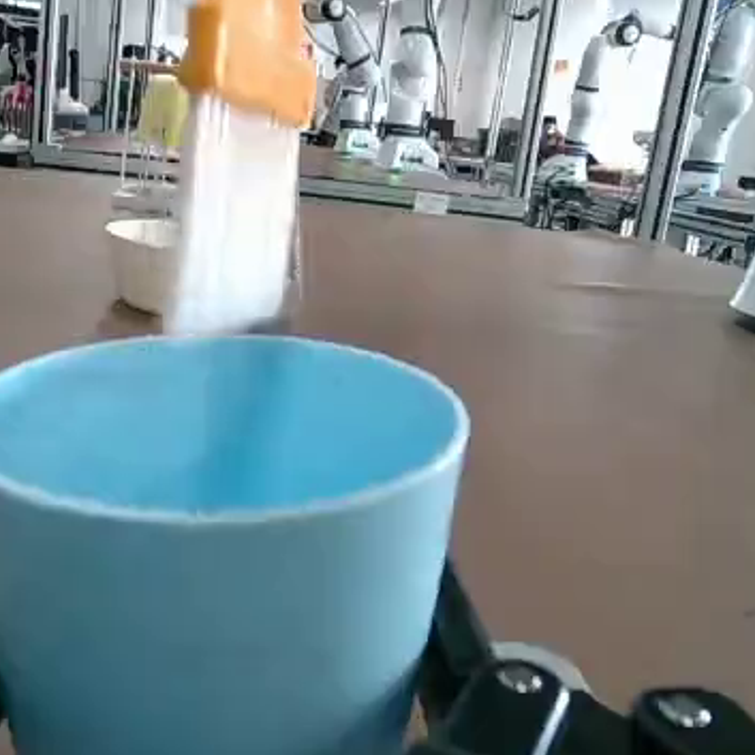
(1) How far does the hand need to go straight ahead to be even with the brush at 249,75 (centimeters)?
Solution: 0.7 centimeters
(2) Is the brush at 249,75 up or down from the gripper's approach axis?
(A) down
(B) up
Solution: B
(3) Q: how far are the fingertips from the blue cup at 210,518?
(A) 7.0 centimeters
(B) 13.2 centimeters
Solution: A
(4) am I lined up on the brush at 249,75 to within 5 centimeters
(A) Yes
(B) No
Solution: B
